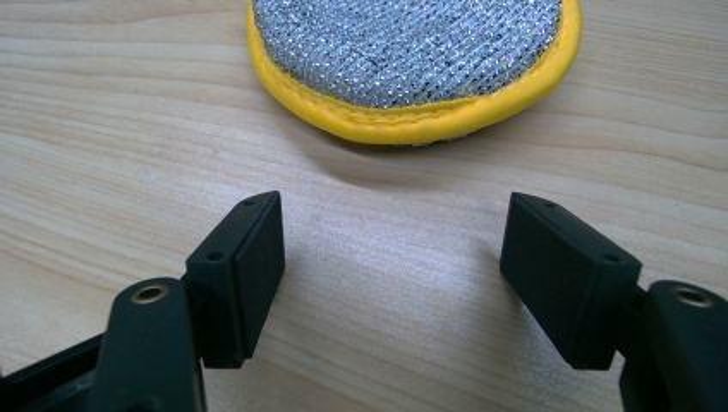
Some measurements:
**Distance from camera to the spot at pixel x=200, y=136 minus distance to the spot at pixel x=443, y=356: what is it?**
about 0.033 m

**Which one is more distant from the lens: the spot at pixel x=225, y=62 or the spot at pixel x=612, y=337?**
the spot at pixel x=225, y=62

**Find the depth of the spot at pixel x=452, y=273.**
about 0.107 m

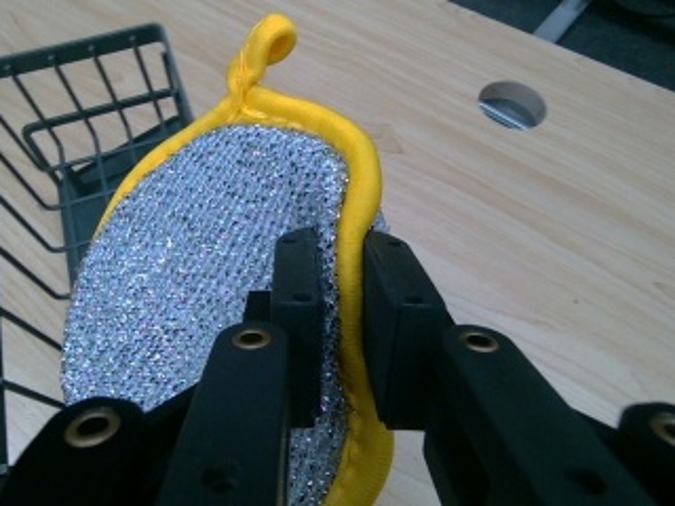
**Distance from camera to the spot at pixel x=95, y=169 minus distance to the spot at pixel x=435, y=308: what is it?**
about 0.191 m

**Which one is more distant from the lens: the spot at pixel x=663, y=338 or the spot at pixel x=509, y=456?**
the spot at pixel x=663, y=338

**Find the depth of the spot at pixel x=629, y=148.**
about 0.338 m

